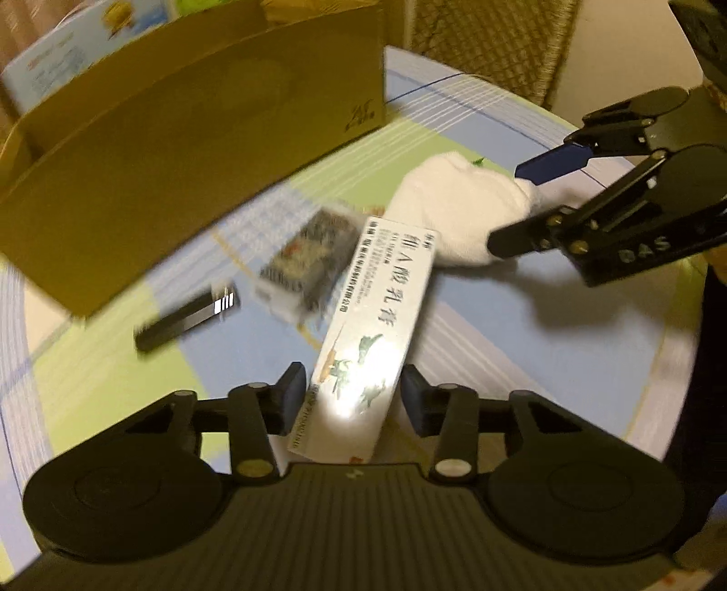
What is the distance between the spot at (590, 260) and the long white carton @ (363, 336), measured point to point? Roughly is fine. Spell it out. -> Ten centimetres.
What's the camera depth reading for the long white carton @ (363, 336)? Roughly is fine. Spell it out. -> Fifteen centimetres.
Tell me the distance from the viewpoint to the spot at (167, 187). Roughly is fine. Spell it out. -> Twenty centimetres.
